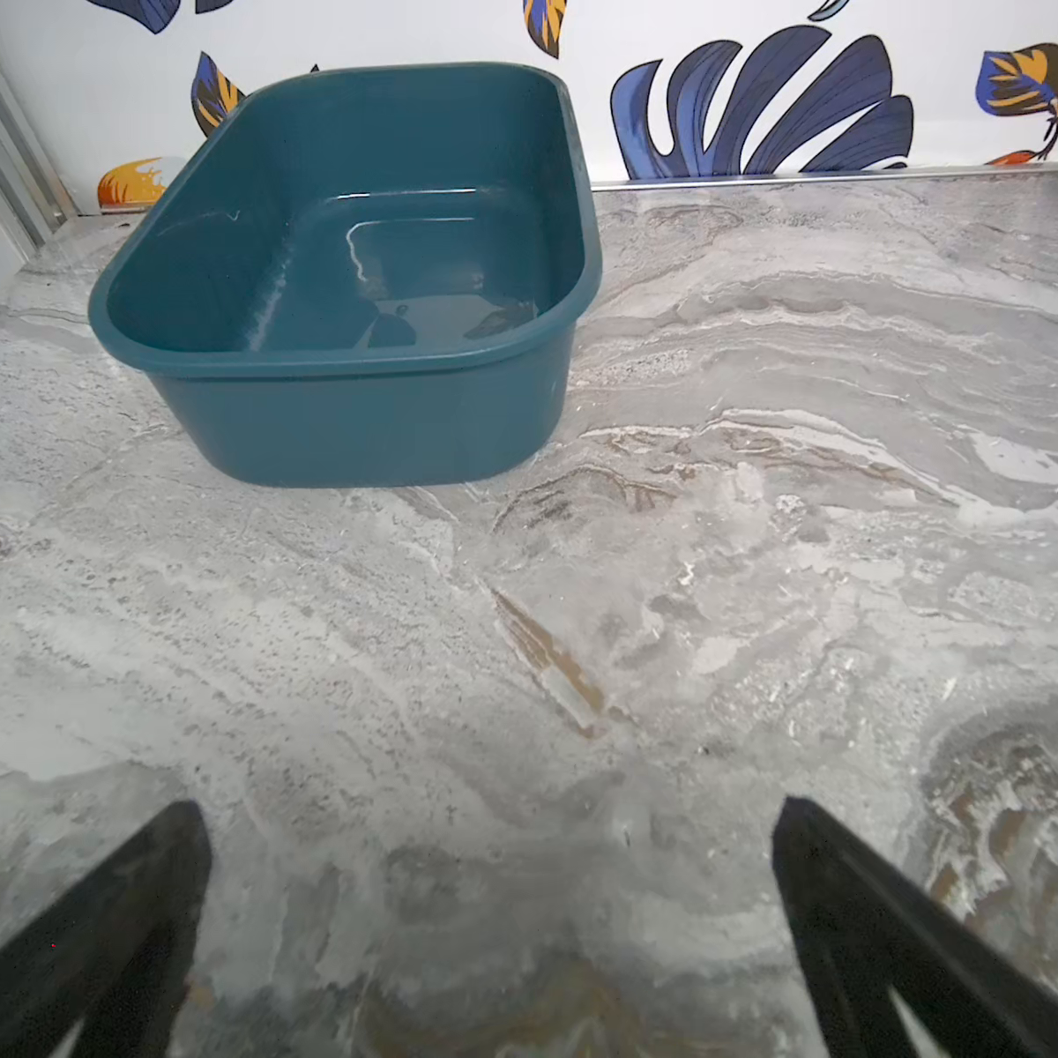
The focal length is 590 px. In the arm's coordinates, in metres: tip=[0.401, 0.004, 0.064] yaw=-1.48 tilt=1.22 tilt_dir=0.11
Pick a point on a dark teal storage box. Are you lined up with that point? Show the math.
Dark teal storage box: pixel (345, 292)
Spot straight below the gripper: (502, 908)
Error right in the picture: about -0.079 m
Error up in the picture: about 0.253 m
Picture right, in the arm's axes = (cos(yaw), sin(yaw)) = (cos(-1.48), sin(-1.48)) = (0.091, -0.996)
Picture up, in the arm's axes = (-sin(yaw), cos(yaw)) = (0.996, 0.091)
Move = error right * picture right + error up * picture up = -0.079 * (0.091, -0.996) + 0.253 * (0.996, 0.091) = (0.245, 0.102) m
Target = tip + move = (0.401, 0.004) + (0.245, 0.102) = (0.646, 0.106) m
Distance to move = sqrt(0.245^2 + 0.102^2) = 0.265 m
Lined up (within 0.02 m)? 0.265 >= 0.02, so no
